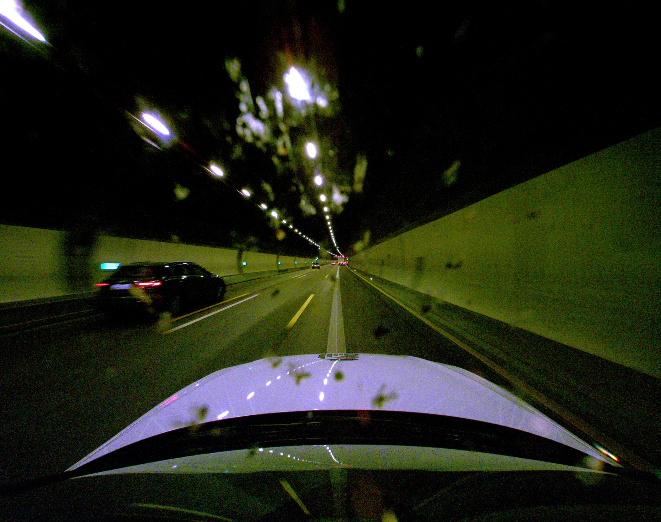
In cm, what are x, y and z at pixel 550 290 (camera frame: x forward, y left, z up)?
(457, -398, -57)

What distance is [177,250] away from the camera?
19667 mm

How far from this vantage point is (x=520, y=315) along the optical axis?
5.14m

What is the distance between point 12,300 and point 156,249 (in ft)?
26.8

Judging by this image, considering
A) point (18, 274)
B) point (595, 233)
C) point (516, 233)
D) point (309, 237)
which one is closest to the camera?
point (595, 233)

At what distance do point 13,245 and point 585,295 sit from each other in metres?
17.7

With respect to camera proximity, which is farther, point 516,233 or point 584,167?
point 516,233

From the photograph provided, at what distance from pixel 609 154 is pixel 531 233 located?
1870 millimetres

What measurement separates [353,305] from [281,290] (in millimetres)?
5556

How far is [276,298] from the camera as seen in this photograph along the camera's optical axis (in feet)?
34.4

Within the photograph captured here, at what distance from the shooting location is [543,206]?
474cm

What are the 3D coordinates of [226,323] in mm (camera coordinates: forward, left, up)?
(6118, 2685, -1562)

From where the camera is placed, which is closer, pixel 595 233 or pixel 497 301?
pixel 595 233

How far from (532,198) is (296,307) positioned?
268 inches

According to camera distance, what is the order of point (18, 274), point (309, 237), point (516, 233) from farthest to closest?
point (309, 237)
point (18, 274)
point (516, 233)

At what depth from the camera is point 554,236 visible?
457 centimetres

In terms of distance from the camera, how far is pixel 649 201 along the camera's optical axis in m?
3.15

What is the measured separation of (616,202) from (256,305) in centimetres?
883

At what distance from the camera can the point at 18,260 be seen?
392 inches

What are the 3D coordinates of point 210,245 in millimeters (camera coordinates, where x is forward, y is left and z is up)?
(24340, 12279, 1346)

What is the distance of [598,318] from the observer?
367 cm

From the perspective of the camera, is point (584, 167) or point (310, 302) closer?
point (584, 167)

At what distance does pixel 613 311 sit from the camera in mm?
3478
